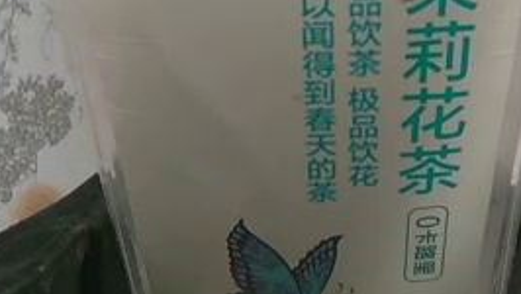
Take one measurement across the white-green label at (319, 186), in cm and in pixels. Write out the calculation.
True span ≈ 4.2 cm
Edges: (128, 186), (492, 186)
Apparent span = 492 - 128 = 364 px
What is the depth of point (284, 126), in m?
0.080
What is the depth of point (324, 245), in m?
0.089
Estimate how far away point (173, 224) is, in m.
0.090
